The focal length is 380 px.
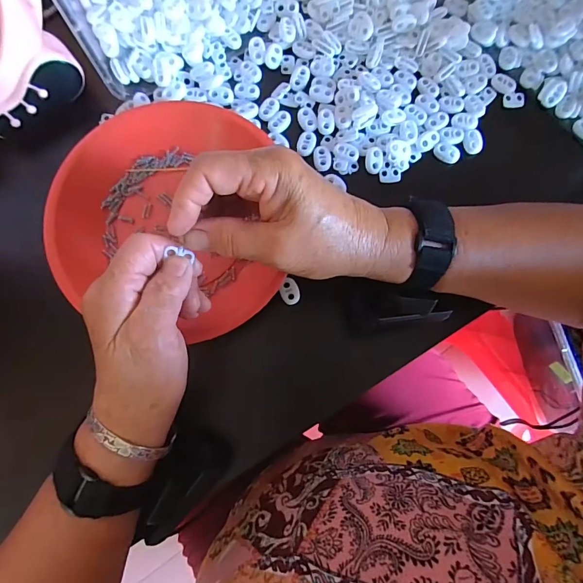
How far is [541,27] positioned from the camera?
33.9cm

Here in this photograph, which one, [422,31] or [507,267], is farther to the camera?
[422,31]

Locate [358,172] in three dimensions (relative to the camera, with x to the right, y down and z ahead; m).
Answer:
(0.059, -0.104, 0.334)

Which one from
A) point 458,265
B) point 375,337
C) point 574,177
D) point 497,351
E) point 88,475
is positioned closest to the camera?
point 88,475

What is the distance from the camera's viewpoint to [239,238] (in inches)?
8.70

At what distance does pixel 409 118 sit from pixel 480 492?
0.29m

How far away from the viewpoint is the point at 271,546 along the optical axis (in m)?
0.25

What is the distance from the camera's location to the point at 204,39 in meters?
0.34

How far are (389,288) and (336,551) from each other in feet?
0.54

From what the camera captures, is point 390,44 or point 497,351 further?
point 497,351

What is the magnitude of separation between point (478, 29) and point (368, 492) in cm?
39.5

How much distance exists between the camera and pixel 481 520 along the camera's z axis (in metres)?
0.20

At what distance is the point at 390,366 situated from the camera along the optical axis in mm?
316

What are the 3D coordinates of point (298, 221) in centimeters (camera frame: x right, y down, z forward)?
(0.4, -3.8, 20.9)

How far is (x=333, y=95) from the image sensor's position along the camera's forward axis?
34.0cm

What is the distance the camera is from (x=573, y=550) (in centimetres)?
17.8

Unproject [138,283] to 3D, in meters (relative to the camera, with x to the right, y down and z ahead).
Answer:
(-0.087, -0.005, 0.218)

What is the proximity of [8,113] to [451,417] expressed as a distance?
0.48m

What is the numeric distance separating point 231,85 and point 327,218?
8.27 inches

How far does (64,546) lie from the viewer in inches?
9.16

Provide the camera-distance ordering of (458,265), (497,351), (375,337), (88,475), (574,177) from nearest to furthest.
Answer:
(88,475) < (458,265) < (375,337) < (574,177) < (497,351)

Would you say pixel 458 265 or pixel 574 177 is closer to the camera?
pixel 458 265

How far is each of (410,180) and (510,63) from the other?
0.14 meters
